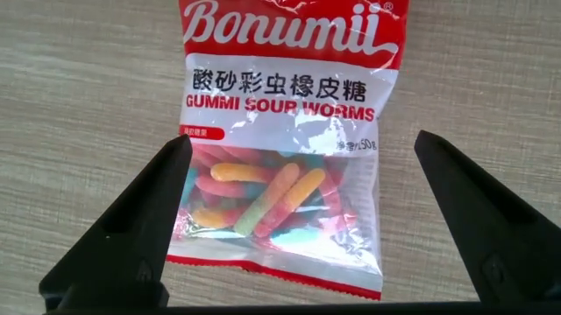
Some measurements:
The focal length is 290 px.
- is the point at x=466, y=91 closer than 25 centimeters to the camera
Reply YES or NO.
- YES
